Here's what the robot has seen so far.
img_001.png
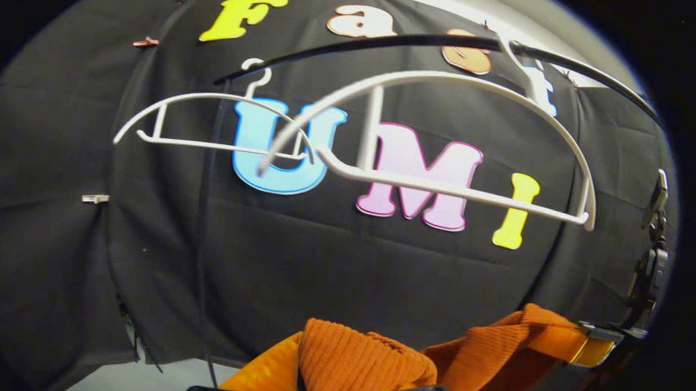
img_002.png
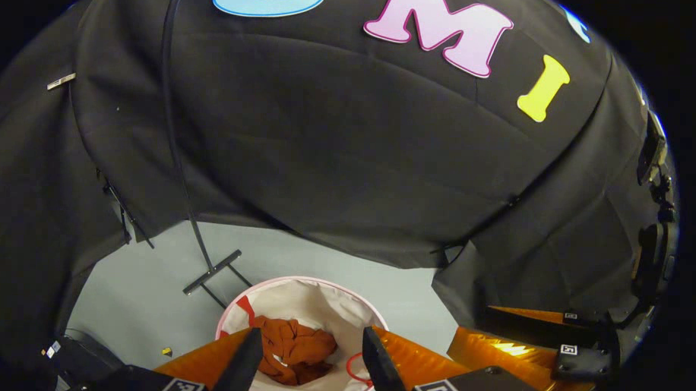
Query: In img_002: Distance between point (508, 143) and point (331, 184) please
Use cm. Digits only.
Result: 59.9
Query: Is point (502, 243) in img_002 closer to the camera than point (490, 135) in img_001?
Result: No
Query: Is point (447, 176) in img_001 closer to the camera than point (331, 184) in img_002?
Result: Yes
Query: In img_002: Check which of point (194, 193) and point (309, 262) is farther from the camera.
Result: point (309, 262)
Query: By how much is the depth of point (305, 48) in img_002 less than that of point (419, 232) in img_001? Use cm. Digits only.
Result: 20.6
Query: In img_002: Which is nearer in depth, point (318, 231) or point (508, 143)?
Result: point (508, 143)
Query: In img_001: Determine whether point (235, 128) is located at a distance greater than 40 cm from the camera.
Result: Yes
